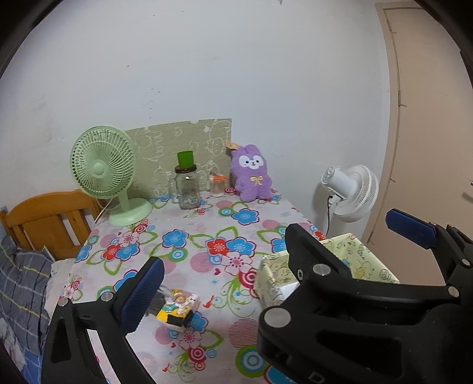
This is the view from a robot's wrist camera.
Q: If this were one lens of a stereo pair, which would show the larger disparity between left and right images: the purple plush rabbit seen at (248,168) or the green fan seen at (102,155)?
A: the green fan
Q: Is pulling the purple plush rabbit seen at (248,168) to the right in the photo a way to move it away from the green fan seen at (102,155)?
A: yes
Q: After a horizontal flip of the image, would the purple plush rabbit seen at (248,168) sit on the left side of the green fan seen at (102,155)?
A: yes
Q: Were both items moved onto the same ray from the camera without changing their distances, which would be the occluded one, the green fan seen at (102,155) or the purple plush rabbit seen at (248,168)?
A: the purple plush rabbit
